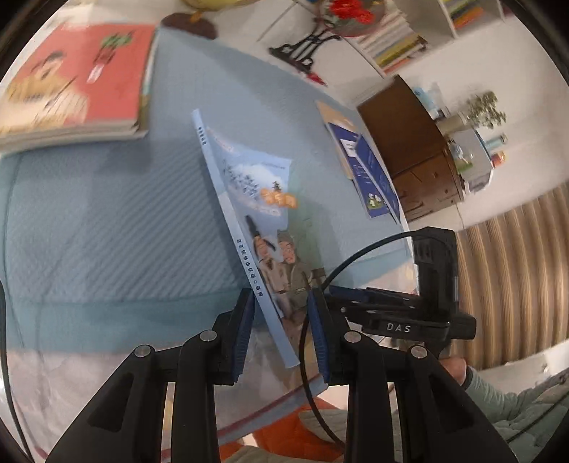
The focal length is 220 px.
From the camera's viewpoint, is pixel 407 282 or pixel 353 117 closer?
pixel 407 282

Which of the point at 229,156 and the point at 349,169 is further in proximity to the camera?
the point at 349,169

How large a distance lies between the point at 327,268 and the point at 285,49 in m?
0.581

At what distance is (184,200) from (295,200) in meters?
0.141

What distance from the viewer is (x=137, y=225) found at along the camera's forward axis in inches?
5.81

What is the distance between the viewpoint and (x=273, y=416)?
0.159 m

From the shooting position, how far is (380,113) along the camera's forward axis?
2.362 feet

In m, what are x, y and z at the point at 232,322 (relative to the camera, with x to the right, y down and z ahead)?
(-0.021, 0.037, 0.085)

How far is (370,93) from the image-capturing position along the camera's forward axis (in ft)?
2.380

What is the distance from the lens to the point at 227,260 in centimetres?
19.0

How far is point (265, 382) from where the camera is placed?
171 mm

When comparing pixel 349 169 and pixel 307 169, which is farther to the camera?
pixel 349 169

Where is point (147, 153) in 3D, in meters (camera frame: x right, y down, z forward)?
(-0.125, -0.073, 0.169)

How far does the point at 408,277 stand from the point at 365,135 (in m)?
0.449

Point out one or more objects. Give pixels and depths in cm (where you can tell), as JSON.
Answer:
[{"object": "dark-blue booklet", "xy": [370, 173], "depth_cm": 47.4}, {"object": "picture book", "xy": [261, 227]}, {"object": "blue table mat", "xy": [102, 212], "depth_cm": 12.9}]

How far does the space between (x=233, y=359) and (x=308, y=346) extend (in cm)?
17.4

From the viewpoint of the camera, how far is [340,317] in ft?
0.301

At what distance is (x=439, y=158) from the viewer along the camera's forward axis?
580 mm
